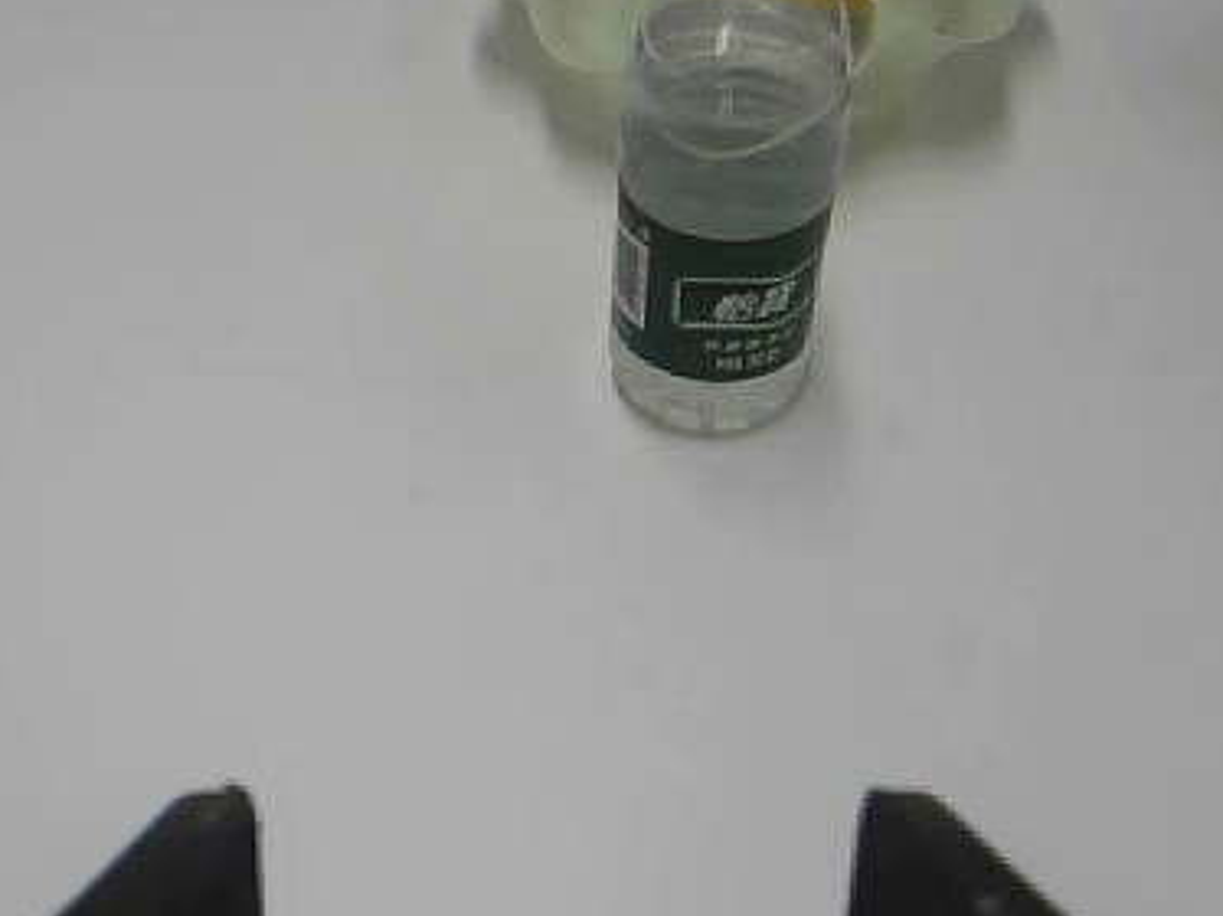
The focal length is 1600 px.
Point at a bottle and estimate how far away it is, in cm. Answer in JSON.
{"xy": [734, 93], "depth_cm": 38.8}
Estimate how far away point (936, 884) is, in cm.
9.9
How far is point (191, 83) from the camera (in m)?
0.59
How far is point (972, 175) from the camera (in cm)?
54.3
